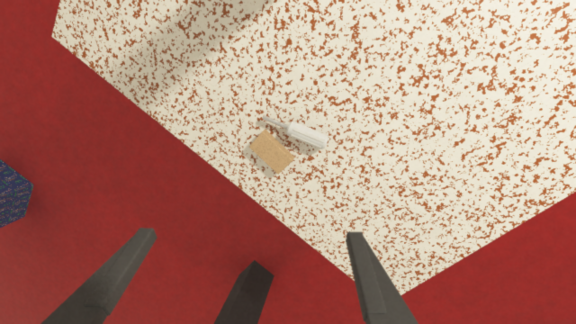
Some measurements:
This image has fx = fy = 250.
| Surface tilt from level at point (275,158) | 0° |
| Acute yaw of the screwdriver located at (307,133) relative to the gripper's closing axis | 20° |
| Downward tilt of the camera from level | 66° |
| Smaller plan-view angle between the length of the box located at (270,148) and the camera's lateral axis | 42° |
